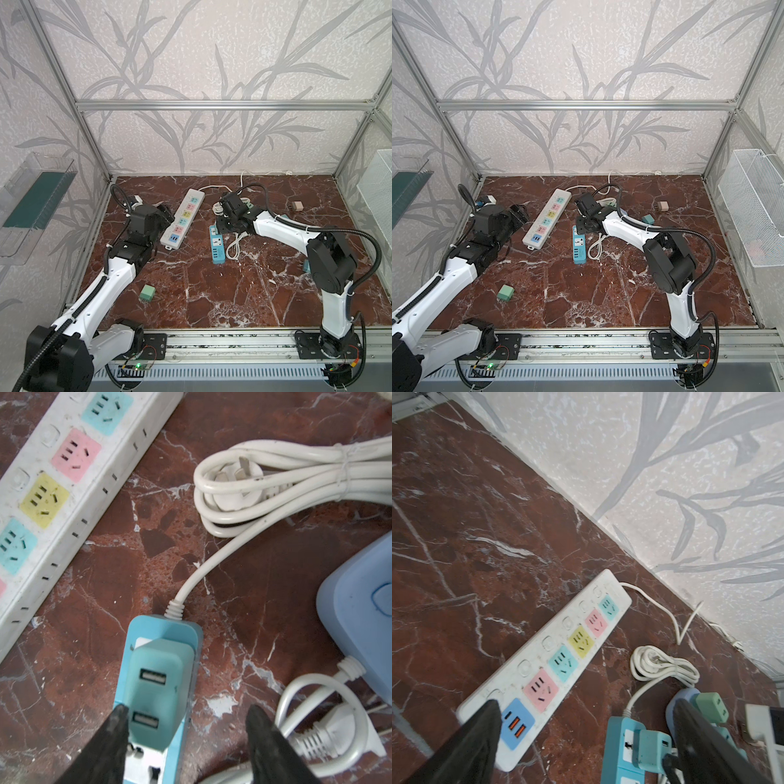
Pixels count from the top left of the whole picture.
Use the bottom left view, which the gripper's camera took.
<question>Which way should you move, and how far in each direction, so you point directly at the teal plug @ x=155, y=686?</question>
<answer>0.012 metres to the left / 0.005 metres up</answer>
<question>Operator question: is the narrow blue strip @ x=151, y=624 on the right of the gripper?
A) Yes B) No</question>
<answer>B) No</answer>
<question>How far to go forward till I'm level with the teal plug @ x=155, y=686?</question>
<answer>0.009 metres</answer>
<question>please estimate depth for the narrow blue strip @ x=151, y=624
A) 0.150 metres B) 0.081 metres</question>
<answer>A) 0.150 metres</answer>
